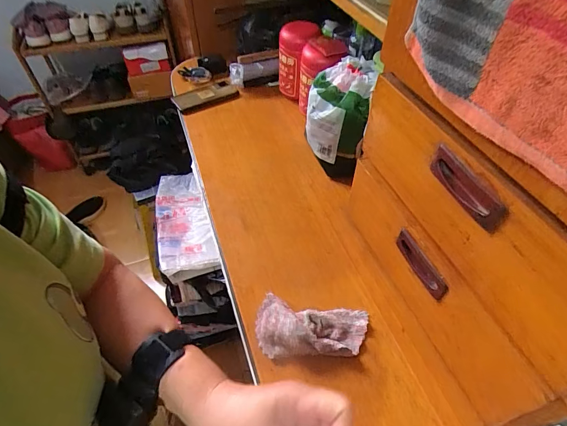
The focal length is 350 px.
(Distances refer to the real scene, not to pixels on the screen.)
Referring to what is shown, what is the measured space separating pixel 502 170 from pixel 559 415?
0.808 ft

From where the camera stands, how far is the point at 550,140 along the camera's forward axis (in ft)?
0.79

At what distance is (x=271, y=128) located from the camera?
0.91 meters

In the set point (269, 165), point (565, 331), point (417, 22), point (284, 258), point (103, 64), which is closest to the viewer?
point (565, 331)

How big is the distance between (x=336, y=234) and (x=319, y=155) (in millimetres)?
183

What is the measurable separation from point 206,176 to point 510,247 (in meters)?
0.61

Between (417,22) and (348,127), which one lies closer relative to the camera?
(417,22)

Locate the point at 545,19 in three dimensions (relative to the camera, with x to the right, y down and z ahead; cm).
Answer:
(17.3, -12.8, 22.9)

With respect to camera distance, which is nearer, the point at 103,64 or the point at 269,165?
the point at 269,165

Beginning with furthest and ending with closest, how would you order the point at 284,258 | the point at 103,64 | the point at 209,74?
the point at 103,64 > the point at 209,74 > the point at 284,258

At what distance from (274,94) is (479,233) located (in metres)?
0.81

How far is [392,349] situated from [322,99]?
18.30 inches

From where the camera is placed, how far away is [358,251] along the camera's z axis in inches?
24.08

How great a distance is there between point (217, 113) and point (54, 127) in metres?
1.56

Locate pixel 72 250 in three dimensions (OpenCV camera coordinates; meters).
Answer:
(-0.185, 0.033, 0.305)

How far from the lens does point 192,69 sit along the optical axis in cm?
108.2

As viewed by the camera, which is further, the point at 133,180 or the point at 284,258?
the point at 133,180

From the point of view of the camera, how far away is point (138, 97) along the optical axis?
6.456 feet

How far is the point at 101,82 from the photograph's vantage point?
77.61 inches

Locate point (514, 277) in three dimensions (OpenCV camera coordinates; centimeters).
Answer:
(21.8, 6.1, 32.8)

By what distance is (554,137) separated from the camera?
0.780 ft

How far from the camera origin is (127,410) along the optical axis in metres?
0.29

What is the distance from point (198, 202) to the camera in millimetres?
1164
